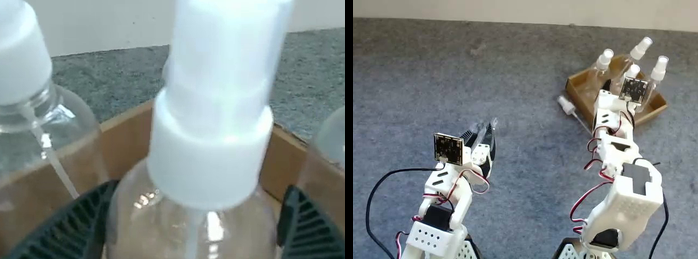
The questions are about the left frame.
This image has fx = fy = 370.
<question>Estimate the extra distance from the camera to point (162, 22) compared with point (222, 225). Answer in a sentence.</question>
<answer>Subtracting the depth of point (222, 225) from that of point (162, 22) gives 217 millimetres.</answer>
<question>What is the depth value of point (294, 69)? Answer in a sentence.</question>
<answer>The image puts point (294, 69) at a depth of 296 millimetres.</answer>
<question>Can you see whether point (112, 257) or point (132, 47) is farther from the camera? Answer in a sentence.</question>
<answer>Seen from the camera, of point (112, 257) and point (132, 47) the further one is point (132, 47).</answer>
